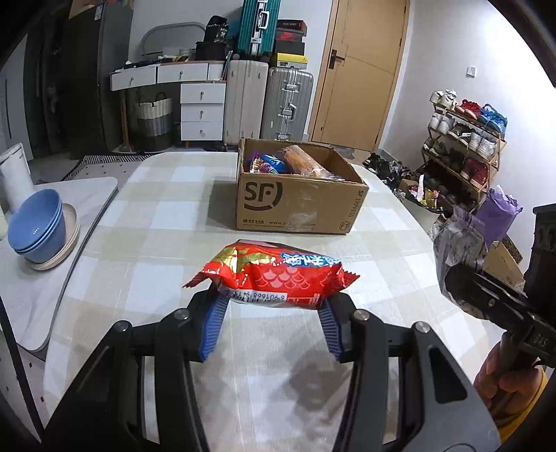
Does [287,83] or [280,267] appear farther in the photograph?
[287,83]

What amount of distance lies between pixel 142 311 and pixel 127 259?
102mm

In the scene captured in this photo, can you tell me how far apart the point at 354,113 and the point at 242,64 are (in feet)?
5.194

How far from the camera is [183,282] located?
0.278 metres

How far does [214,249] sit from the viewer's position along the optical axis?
33.6 centimetres

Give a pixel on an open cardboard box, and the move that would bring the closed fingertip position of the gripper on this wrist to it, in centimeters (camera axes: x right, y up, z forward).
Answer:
[296, 204], offset (3.9, 5.9, 21.5)

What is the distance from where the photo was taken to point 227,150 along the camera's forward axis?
1765 millimetres

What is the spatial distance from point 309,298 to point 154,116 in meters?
1.920

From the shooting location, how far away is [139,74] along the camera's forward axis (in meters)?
1.158

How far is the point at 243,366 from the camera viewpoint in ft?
0.659

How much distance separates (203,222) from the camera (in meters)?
0.385

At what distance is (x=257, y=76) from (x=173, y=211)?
1481mm

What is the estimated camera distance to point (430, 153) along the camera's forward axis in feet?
4.766

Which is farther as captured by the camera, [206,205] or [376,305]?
[206,205]

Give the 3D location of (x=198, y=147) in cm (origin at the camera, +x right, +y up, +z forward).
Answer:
(-66.1, 64.3, 175.4)

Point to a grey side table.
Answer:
(51, 277)

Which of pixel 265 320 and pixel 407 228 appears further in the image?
pixel 407 228

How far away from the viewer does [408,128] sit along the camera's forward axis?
2057mm

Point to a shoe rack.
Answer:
[465, 146]

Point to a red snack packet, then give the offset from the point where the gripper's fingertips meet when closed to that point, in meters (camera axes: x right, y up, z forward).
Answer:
[272,276], offset (0.000, 0.008, -0.032)

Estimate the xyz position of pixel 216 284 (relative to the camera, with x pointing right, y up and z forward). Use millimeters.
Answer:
(-27, -31, 97)
